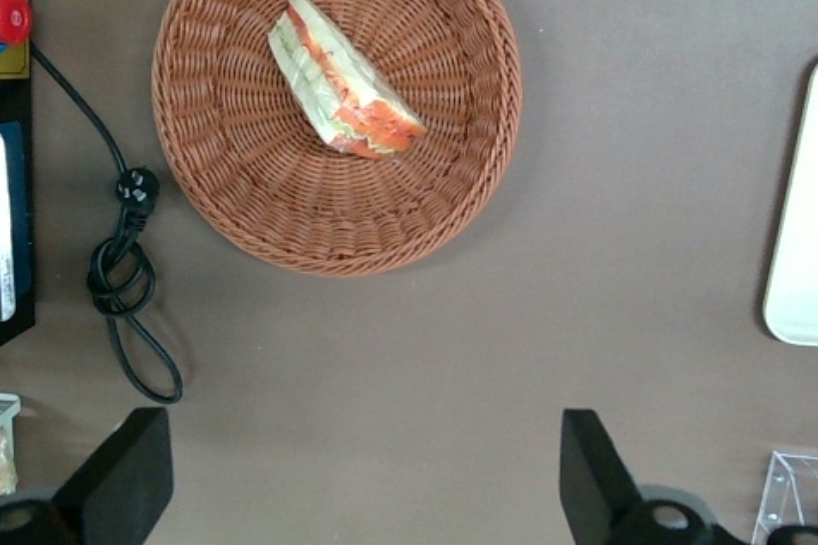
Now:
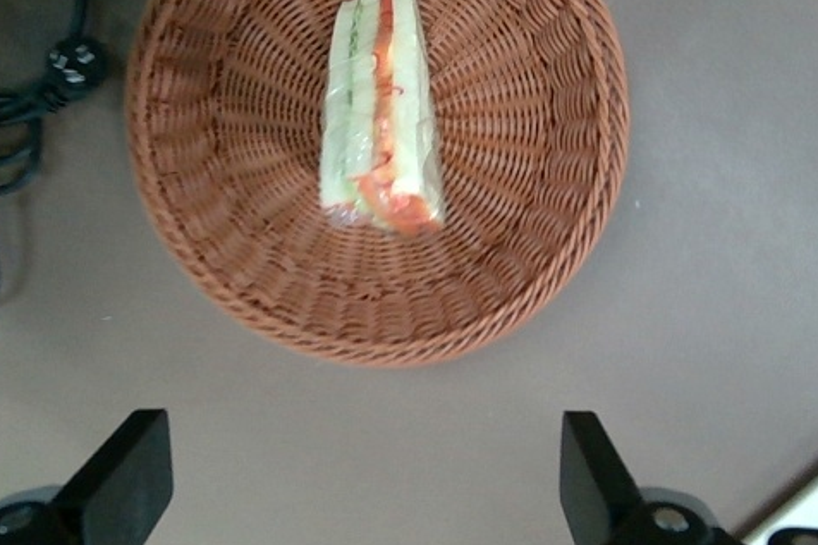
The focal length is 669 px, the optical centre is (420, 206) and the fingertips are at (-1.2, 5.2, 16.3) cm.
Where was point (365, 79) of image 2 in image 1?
[306, 61]
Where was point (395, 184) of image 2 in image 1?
[361, 103]
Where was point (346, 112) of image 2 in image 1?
[306, 85]
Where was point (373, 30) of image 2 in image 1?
[294, 33]
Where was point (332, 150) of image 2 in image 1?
[311, 110]
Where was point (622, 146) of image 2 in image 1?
out of view
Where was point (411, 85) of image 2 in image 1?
[334, 44]
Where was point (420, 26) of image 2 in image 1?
[321, 13]
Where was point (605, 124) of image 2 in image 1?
out of view
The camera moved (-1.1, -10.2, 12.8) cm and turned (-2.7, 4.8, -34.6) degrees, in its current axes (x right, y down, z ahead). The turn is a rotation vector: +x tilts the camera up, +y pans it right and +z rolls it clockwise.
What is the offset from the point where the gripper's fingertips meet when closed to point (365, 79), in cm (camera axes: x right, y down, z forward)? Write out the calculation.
In image 1: (306, 61)
Lens distortion: small
Corrected for the turn = (306, 61) rotated by (2.7, -4.8, 34.6) degrees = (364, -29)
Parallax in y = -29 − 79 = -108 px
Pixels from centre = -29 − 206 = -235 px
Depth = (focal length × move down − pixels from centre × move ahead) ÷ parallax = (669 × (-10.2) − (-235) × 12.8) ÷ (-108) = (-6823.8 − (-3008)) ÷ (-108) = -3815.8 ÷ (-108) = 35.3 cm
Right of the camera = (x − centre x) × depth ÷ focal length = (365 − 420) × 35.3 ÷ 669 = -2.9 cm
Down from the camera = (y − centre y) × depth ÷ focal length = (79 − 206) × 35.3 ÷ 669 = -6.7 cm
From the fingertips = (right, down, depth) − fingertips = (-2.9, -6.7, 35.3) − (-1.2, 5.2, 16.3) = (-1.7, -11.9, 19.0) cm
Would the fingertips close on that exact spot? no
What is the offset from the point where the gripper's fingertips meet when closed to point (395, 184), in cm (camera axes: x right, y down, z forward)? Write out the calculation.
In image 1: (361, 103)
Lens distortion: small
Corrected for the turn = (361, 103) rotated by (2.7, -4.8, 34.6) degrees = (386, 39)
Parallax in y = 39 − 184 = -145 px
Pixels from centre = 39 − 206 = -167 px
Depth = (focal length × move down − pixels from centre × move ahead) ÷ parallax = (669 × (-10.2) − (-167) × 12.8) ÷ (-145) = (-6823.8 − (-2137.6)) ÷ (-145) = -4686.2 ÷ (-145) = 32.3 cm
Right of the camera = (x − centre x) × depth ÷ focal length = (395 − 420) × 32.3 ÷ 669 = -1.2 cm
Down from the camera = (y − centre y) × depth ÷ focal length = (184 − 206) × 32.3 ÷ 669 = -1.1 cm
From the fingertips = (right, down, depth) − fingertips = (-1.2, -1.1, 32.3) − (-1.2, 5.2, 16.3) = (0.0, -6.3, 16.0) cm
Would the fingertips close on that exact spot? no
